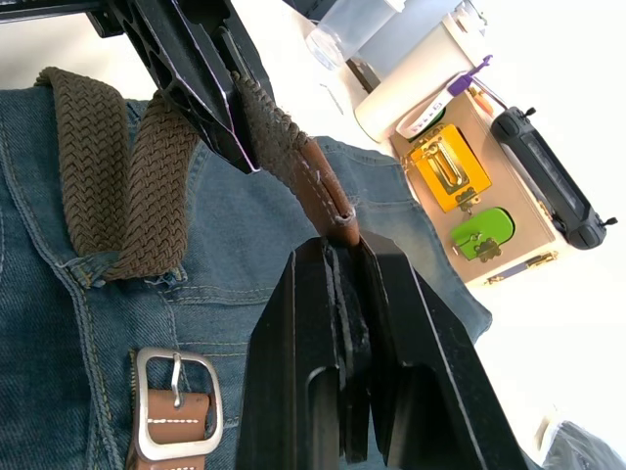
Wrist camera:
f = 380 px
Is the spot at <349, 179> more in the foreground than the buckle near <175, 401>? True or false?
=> false
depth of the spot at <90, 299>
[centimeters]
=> 16.1 cm
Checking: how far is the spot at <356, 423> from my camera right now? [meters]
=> 0.065 m
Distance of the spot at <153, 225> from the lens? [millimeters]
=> 164 mm
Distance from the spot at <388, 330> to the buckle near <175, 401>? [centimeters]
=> 13.6 cm
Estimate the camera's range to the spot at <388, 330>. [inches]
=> 2.4 in
